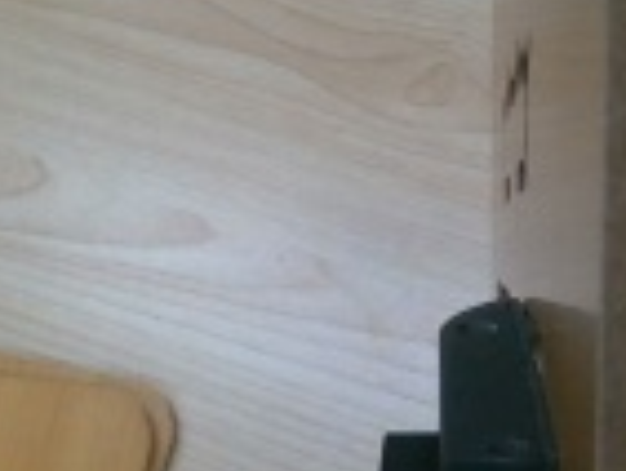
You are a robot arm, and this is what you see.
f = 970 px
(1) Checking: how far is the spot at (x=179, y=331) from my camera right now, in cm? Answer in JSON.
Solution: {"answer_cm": 24.4}
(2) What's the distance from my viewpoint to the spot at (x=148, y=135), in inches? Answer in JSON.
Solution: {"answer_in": 10.6}
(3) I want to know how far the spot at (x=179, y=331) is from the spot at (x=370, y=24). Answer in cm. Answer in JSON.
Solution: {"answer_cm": 9.8}
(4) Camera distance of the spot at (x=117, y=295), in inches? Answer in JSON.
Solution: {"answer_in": 9.9}
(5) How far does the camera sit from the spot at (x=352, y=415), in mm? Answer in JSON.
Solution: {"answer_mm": 225}
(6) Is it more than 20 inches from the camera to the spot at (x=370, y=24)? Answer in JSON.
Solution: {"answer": false}
